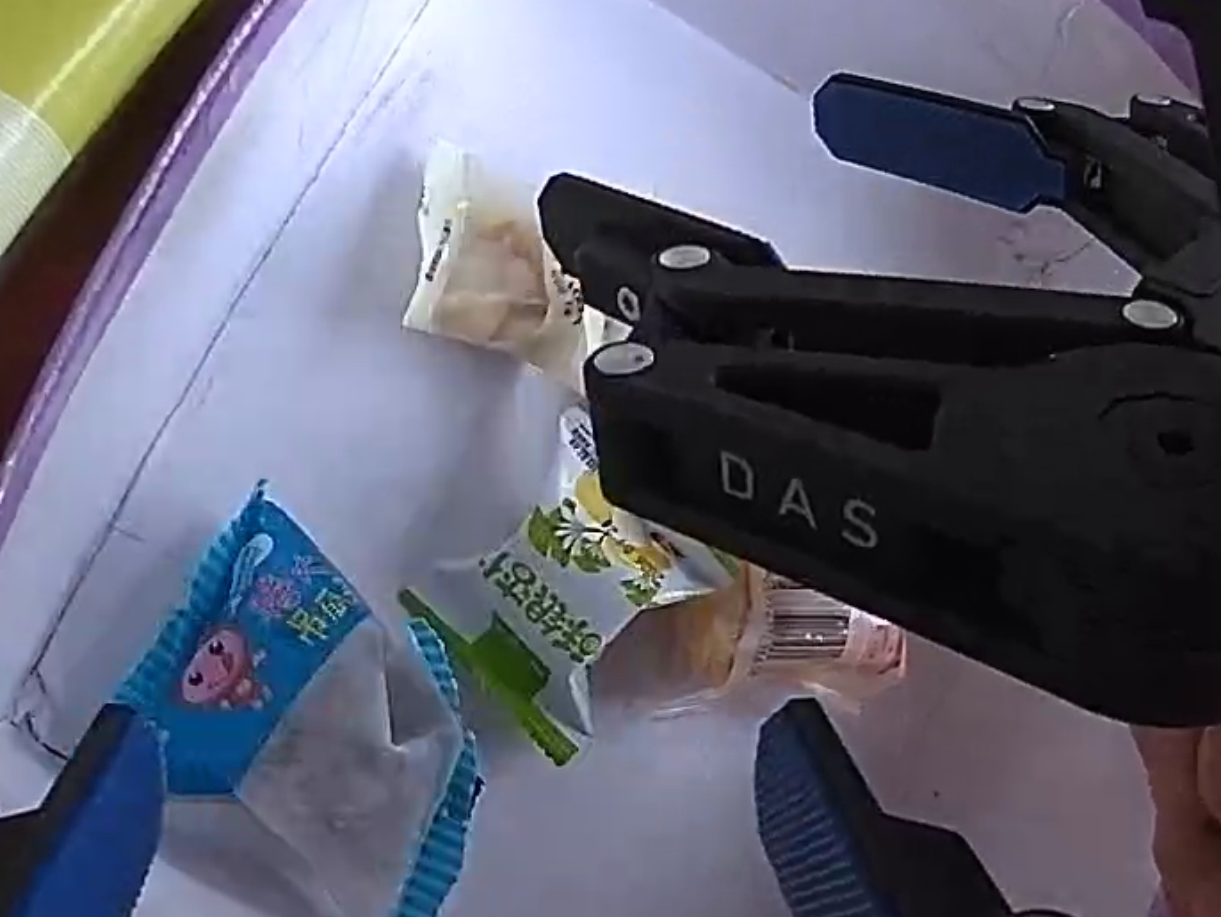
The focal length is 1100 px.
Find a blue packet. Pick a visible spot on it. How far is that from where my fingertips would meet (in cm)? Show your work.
Where the fingertips would meet: at (460, 735), depth ≈ 13.1 cm
Blue packet: at (303, 707), depth ≈ 22.0 cm
Forward = object depth − fingertip depth = 22.0 − 13.1 = 8.9 cm
Right of the fingertips ≈ -3.2 cm
Down from the fingertips ≈ 1.8 cm
Total distance = √(forward² + right² + down²) = √(8.9² + (-3.2)² + 1.8²) = 9.6 cm
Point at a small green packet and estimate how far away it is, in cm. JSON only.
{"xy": [522, 618], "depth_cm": 25.5}
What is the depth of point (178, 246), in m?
0.19
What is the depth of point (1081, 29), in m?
0.28
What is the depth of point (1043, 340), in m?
0.11
